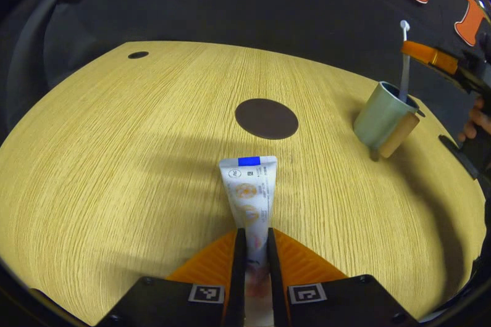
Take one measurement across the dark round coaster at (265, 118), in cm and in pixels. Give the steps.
Physical size ≈ 9.7 cm
Edge pixels: (234, 111), (298, 126)
Apparent size = √((298 − 234)² + (126 − 111)²) = 66 px
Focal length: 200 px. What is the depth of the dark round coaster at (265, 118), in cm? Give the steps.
Depth = focal length × physical size / apparent size = 200 × 9.7 / 66 = 29.4 cm
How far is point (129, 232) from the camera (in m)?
0.135
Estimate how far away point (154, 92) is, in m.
0.288
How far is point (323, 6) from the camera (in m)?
0.366
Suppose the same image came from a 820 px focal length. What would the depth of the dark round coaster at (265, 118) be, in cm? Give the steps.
Depth = focal length × physical size / apparent size = 820 × 9.7 / 66 = 120.5 cm
